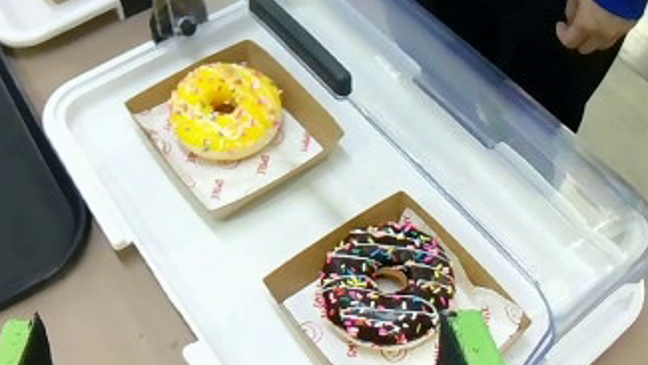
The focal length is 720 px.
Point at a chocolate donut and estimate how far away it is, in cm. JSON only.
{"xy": [397, 252], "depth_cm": 49.0}
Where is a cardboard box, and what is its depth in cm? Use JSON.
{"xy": [246, 52], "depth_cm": 64.9}
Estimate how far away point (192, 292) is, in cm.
51.2
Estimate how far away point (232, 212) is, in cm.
55.8
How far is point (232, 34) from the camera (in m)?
0.69
